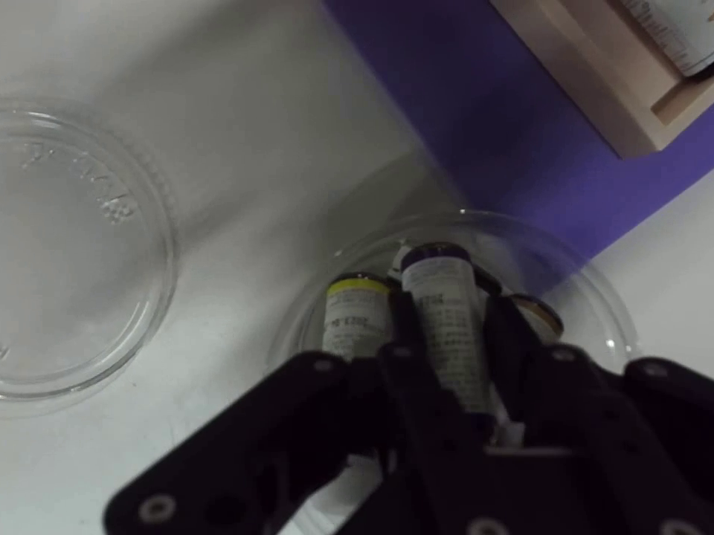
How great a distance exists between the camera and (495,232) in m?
0.232

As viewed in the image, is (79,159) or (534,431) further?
(79,159)

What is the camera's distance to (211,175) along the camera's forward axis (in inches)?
8.74

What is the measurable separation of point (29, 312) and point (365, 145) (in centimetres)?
15.1

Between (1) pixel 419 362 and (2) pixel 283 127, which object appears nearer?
(1) pixel 419 362

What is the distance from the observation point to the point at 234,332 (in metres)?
0.226

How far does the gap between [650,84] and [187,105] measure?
0.631 ft

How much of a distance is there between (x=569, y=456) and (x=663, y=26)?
0.194 metres

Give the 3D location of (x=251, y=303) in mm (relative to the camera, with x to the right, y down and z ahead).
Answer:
(-44, 15, 226)

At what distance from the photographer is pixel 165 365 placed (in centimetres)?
22.4

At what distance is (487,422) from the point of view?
145 millimetres

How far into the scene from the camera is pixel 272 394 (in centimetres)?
10.9

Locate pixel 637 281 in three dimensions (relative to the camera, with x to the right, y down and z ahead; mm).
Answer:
(124, 6, 242)

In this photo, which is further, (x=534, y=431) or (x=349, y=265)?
(x=349, y=265)

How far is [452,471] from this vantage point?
8.1 centimetres

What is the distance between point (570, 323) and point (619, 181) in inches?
2.55

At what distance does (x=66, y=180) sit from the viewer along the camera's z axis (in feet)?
0.708
